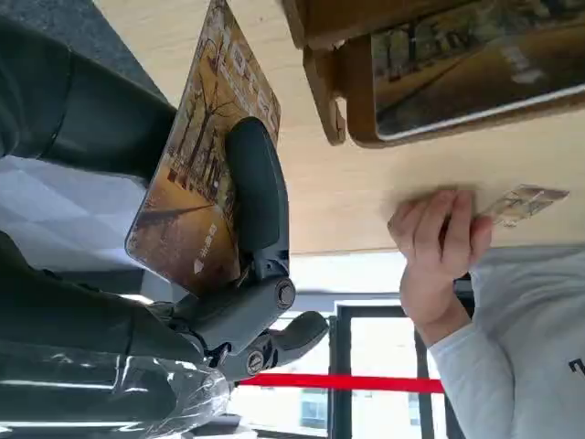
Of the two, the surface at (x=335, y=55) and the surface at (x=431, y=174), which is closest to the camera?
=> surface at (x=335, y=55)
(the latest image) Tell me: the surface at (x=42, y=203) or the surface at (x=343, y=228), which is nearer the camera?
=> surface at (x=343, y=228)
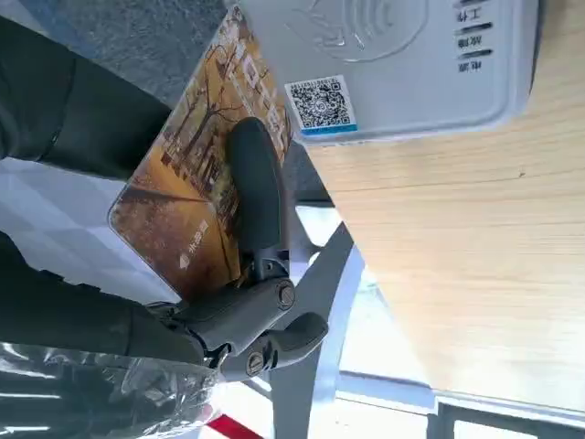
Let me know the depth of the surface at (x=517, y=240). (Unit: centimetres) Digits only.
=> 20.9
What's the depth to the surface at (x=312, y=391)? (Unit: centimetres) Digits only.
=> 114.5
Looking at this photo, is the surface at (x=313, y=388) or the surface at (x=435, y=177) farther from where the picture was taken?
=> surface at (x=313, y=388)
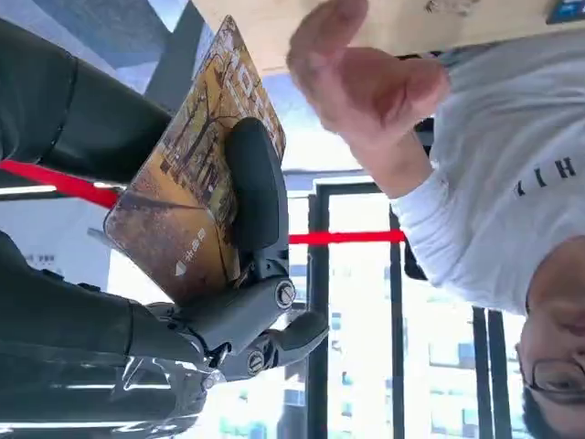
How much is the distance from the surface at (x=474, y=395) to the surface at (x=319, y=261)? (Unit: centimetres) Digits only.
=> 164.1
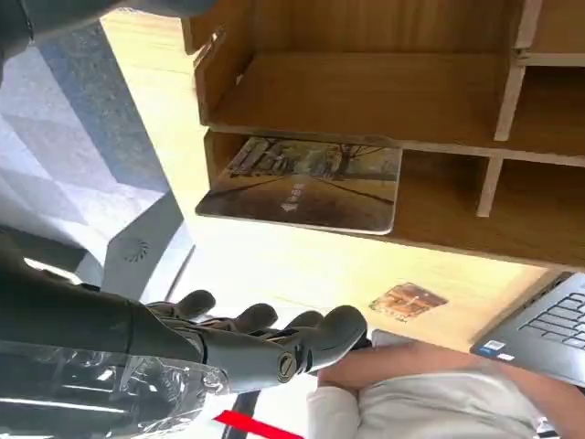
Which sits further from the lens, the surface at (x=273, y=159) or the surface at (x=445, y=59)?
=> surface at (x=445, y=59)
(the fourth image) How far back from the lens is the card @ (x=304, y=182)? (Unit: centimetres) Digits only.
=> 12.0
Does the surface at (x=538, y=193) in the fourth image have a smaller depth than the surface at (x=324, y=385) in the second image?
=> yes
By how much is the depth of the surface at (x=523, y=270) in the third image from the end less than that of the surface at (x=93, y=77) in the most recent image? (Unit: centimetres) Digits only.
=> 119.2
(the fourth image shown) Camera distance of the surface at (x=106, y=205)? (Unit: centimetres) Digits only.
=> 228.0
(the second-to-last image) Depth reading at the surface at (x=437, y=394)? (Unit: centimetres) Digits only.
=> 330.8
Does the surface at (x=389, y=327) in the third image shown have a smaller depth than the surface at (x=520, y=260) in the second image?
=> no
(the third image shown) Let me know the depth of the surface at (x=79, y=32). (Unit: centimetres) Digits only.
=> 159.4
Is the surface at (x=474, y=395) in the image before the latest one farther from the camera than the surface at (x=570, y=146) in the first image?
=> yes
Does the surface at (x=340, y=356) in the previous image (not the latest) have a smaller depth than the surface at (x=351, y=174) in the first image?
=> no
